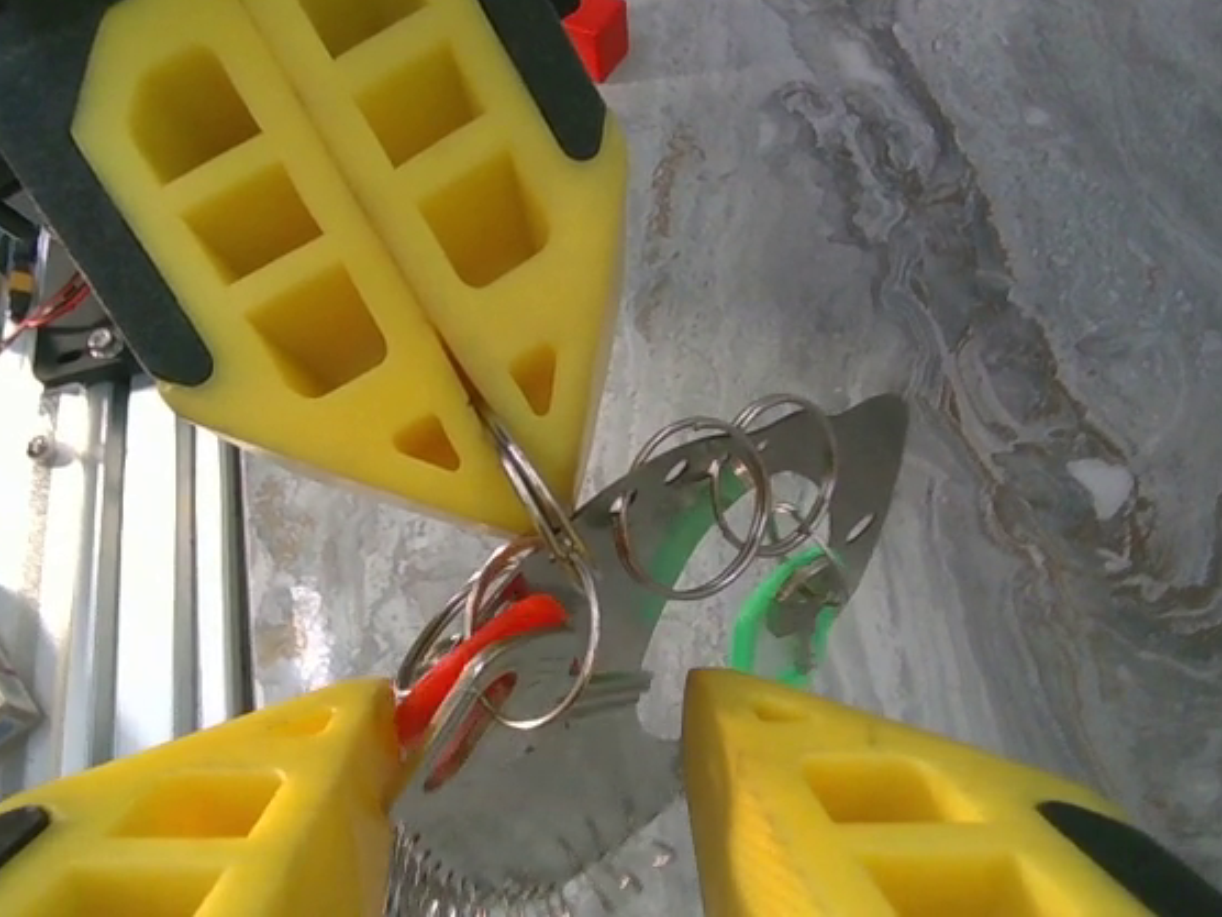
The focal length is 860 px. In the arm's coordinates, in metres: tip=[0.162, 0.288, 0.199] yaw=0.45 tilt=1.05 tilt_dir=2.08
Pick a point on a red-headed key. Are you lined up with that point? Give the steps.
Red-headed key: pixel (491, 632)
Spot straight below the gripper: (612, 878)
Gap right in the picture ≈ -0.005 m
Gap up in the picture ≈ 0.007 m
Picture right, in the arm's axes = (cos(yaw), sin(yaw)) = (cos(0.45), sin(0.45)) = (0.900, 0.435)
Picture up, in the arm's axes = (-sin(yaw), cos(yaw)) = (-0.435, 0.900)
Move = gap right · picture right + gap up · picture up = -0.005 · (0.900, 0.435) + 0.007 · (-0.435, 0.900) = (-0.008, 0.004) m
Goal = tip + move = (0.162, 0.288) + (-0.008, 0.004) = (0.154, 0.292) m
Length of the move = √((-0.008)² + 0.004²) = 0.009 m
Lined up (within 0.02 m)? 0.009 < 0.02, so yes
